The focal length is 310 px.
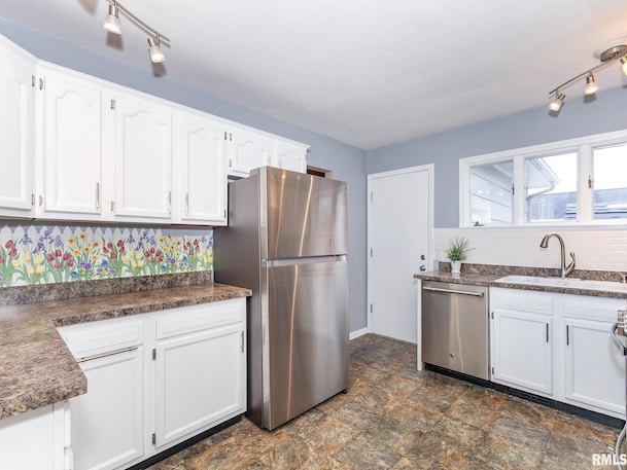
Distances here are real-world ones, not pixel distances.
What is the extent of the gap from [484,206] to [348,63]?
2.21 meters

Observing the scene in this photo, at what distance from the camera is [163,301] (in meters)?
1.77

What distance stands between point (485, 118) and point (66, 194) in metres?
3.55

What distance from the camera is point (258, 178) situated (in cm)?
204

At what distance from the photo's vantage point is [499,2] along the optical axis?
62.2 inches

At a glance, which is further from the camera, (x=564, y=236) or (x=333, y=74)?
(x=564, y=236)

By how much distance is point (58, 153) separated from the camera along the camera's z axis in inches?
64.3

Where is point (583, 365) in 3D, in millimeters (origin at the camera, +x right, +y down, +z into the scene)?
(1916, 929, 2200)

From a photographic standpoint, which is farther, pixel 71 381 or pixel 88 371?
pixel 88 371

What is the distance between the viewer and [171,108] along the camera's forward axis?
2.04m

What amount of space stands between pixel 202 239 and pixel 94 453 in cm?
146

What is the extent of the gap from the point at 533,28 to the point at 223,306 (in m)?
2.51

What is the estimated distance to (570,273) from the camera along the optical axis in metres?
2.65

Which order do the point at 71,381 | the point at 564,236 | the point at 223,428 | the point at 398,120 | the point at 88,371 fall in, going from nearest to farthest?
the point at 71,381, the point at 88,371, the point at 223,428, the point at 564,236, the point at 398,120

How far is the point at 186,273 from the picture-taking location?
7.92ft

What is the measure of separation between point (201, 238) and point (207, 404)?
122cm

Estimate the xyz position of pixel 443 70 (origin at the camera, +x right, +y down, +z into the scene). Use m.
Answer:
(0.93, -1.18, 2.22)

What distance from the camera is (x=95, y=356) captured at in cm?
153

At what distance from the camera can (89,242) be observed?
2.00 m

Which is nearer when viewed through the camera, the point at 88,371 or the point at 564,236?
the point at 88,371

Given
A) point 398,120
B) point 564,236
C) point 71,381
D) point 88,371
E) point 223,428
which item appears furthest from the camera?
point 398,120

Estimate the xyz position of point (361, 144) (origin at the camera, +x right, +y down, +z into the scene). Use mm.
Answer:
(626, -1173, 3986)

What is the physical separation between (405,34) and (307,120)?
149 cm
